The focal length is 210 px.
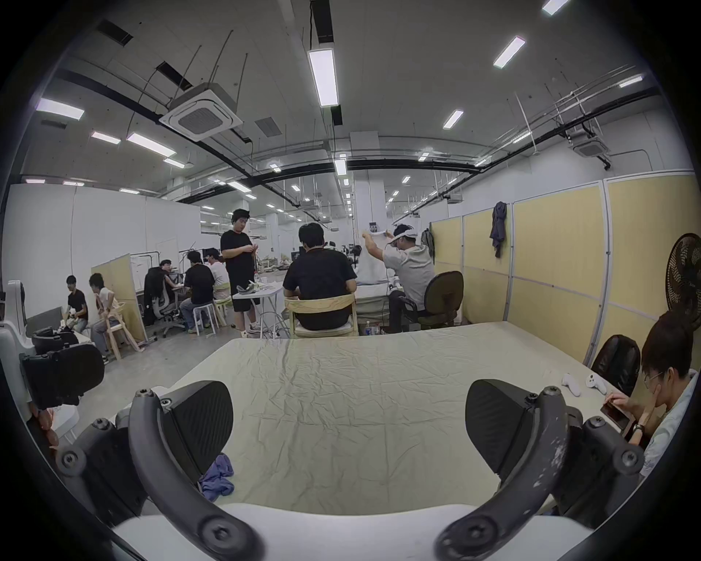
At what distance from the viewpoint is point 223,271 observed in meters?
3.08

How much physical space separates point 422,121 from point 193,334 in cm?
833.6

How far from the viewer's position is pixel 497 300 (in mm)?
1727

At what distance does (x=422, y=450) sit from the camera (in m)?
0.43

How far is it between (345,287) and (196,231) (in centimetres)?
651.3

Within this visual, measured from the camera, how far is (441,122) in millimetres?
5189

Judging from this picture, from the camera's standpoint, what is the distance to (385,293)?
2.34 m

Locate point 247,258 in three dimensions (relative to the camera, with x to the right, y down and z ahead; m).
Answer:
(-1.223, -0.273, 2.258)

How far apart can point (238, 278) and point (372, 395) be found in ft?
6.82

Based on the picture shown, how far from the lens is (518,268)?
1.41m

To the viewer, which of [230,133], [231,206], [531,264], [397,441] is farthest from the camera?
[231,206]

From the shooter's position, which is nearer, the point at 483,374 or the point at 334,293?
the point at 483,374

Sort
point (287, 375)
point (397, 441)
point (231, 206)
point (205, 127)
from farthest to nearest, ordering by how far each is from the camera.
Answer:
point (231, 206)
point (205, 127)
point (287, 375)
point (397, 441)

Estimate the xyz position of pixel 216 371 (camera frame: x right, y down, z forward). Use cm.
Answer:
(-70.5, 47.8, 87.5)

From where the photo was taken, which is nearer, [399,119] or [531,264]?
[531,264]

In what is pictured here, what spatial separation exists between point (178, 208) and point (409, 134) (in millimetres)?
8177

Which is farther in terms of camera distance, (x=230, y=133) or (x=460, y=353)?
(x=230, y=133)

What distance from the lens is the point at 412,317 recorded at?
1874 millimetres

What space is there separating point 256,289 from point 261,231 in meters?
7.17

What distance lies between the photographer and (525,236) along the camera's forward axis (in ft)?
4.26

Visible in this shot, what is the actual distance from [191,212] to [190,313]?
15.175 feet

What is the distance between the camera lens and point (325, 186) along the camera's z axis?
7.50 metres

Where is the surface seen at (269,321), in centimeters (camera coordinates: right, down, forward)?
(-91.2, 45.6, 218.9)
